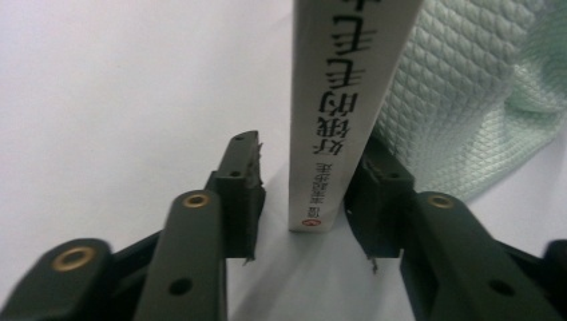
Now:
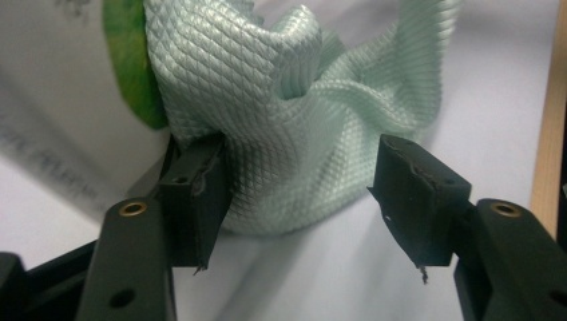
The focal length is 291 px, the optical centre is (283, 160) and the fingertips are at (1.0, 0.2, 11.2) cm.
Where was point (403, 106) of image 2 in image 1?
[550, 83]
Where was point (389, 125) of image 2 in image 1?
[531, 104]
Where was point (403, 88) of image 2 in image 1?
[550, 63]
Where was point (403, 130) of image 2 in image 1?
[546, 110]
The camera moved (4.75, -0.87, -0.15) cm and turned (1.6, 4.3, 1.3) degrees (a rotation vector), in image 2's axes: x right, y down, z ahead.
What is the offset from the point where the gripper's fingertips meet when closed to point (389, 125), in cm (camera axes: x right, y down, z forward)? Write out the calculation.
Same point in image 1: (531, 104)
Lens distortion: small
With the camera's turn undone = (531, 104) rotated by (-1.6, -4.3, -1.3) degrees = (493, 110)
Disparity in x = 493 - 389 = 104 px
Pixels from centre = 493 - 283 = 210 px
Depth = (focal length × move right - pixels from centre × move ahead) / disparity = (291 × 4.75 - 210 × (-0.15)) / 104 = (1382.25 - (-31.5)) / 104 = 1413.75 / 104 = 13.6 cm
Right of the camera = (x - centre x) × depth / focal length = (389 - 283) × 13.6 / 291 = 5.0 cm
Down from the camera = (y - centre y) × depth / focal length = (125 - 160) × 13.6 / 291 = -1.6 cm
From the fingertips = (right, down, depth) - fingertips = (5.0, -1.6, 13.6) - (1.0, 0.2, 11.2) = (4.0, -1.8, 2.4) cm
Would the fingertips close on that exact spot? no
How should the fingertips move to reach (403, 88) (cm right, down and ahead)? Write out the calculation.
Same point in image 1: (550, 63)
Lens distortion: small
With the camera's turn undone = (550, 63) rotated by (-1.6, -4.3, -1.3) degrees = (508, 72)
Disparity in x = 508 - 403 = 105 px
Pixels from centre = 508 - 283 = 225 px
Depth = (focal length × move right - pixels from centre × move ahead) / disparity = (291 × 4.75 - 225 × (-0.15)) / 105 = (1382.25 - (-33.75)) / 105 = 1416 / 105 = 13.5 cm
Right of the camera = (x - centre x) × depth / focal length = (403 - 283) × 13.5 / 291 = 5.6 cm
Down from the camera = (y - centre y) × depth / focal length = (88 - 160) × 13.5 / 291 = -3.3 cm
From the fingertips = (right, down, depth) - fingertips = (5.6, -3.3, 13.5) - (1.0, 0.2, 11.2) = (4.6, -3.5, 2.3) cm
Would the fingertips close on that exact spot? no
